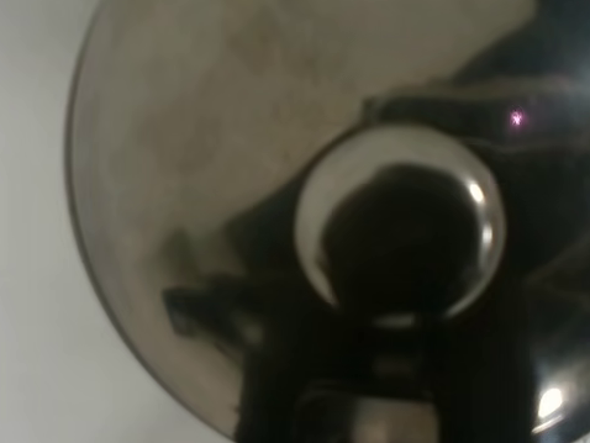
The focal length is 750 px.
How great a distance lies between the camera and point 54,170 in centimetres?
18.7

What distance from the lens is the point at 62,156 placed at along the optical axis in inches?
7.31

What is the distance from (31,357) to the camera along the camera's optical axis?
20.2cm

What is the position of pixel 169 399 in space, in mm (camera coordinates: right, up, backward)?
(-33, -47, -198)

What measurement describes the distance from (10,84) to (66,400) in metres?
0.08

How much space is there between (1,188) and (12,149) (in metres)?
0.01

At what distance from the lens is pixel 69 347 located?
0.20 metres

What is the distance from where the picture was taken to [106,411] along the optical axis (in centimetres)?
20.2

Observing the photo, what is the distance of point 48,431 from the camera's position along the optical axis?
20.7 cm

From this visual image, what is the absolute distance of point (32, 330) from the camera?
0.20 meters

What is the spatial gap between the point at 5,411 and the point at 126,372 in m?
0.04

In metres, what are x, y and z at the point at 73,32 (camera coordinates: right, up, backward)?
(-0.052, 0.044, -0.181)

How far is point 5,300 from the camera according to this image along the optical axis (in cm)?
19.8

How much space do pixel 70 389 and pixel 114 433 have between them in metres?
0.02

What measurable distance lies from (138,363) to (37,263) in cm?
3.6

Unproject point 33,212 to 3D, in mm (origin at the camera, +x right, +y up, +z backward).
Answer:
(-65, 2, -191)

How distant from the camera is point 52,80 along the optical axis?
183mm

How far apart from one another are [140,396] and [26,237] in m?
0.05
